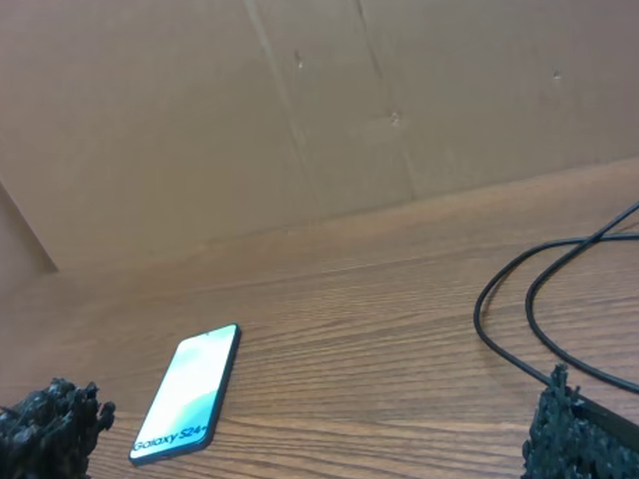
Relative to the camera, the spot at pixel (462, 139) sits at a depth of fifty-eight centimetres.
The spot at pixel (315, 201) is at a depth of seventy centimetres.
From the viewpoint of this photo, the spot at pixel (62, 322) is seventy-three centimetres away.
The depth of the spot at pixel (132, 457) is thirty-eight centimetres.
The scene depth at the spot at pixel (551, 202) is fifty centimetres.
Of the pair the spot at pixel (80, 200) and the spot at pixel (221, 72), the one farther out is the spot at pixel (80, 200).
